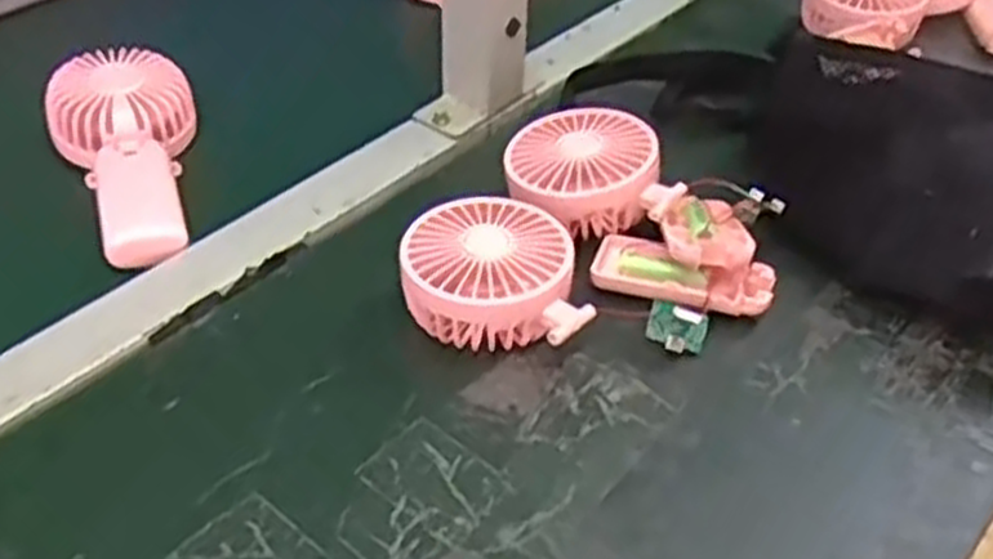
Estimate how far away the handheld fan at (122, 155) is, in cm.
60.1
